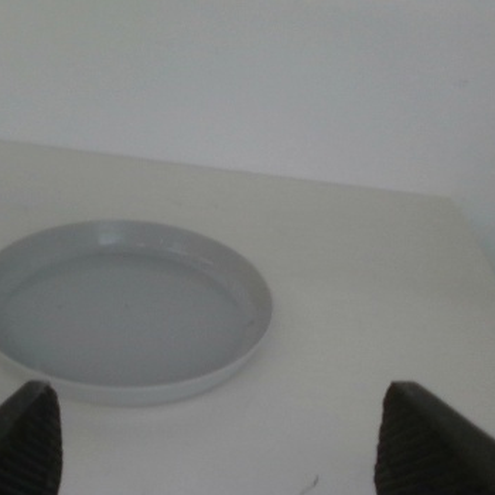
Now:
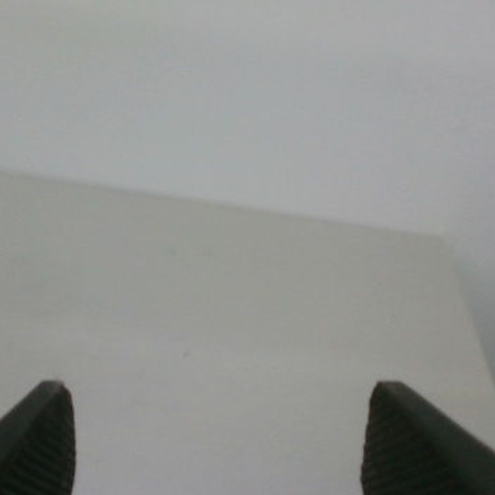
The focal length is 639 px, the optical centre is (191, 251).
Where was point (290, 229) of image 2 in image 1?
[298, 189]
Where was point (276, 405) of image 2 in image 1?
[292, 324]
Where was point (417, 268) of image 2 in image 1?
[429, 220]
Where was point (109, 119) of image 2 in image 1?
[115, 81]
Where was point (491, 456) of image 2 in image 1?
on the gripper
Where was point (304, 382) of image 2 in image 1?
[320, 307]
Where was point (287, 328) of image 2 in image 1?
[300, 265]
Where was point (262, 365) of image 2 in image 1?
[276, 293]
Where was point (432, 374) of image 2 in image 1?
[451, 302]
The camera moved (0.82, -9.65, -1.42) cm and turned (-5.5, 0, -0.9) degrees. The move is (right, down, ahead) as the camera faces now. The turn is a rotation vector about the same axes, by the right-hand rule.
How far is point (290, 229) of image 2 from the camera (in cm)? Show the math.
In image 1: (298, 189)
Lens distortion: small
Without the rotation = (298, 189) rotated by (5.5, 0, 0.9) degrees = (301, 128)
Parallax in y = 128 - 229 = -101 px
Pixels from centre = 128 - 251 = -123 px
Depth = (focal length · move down - pixels from centre · move ahead) / parallax = (639 · (-9.65) - (-123) · (-1.42)) / (-101) = (-6166.35 - 174.66) / (-101) = -6341.01 / (-101) = 62.8 cm
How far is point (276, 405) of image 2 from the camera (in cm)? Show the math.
In image 1: (292, 324)
Lens distortion: small
Without the rotation = (292, 324) rotated by (5.5, 0, 0.9) degrees = (291, 264)
Parallax in y = 264 - 405 = -141 px
Pixels from centre = 264 - 251 = 13 px
Depth = (focal length · move down - pixels from centre · move ahead) / parallax = (639 · (-9.65) - 13 · (-1.42)) / (-141) = (-6166.35 - (-18.46)) / (-141) = -6147.89 / (-141) = 43.6 cm
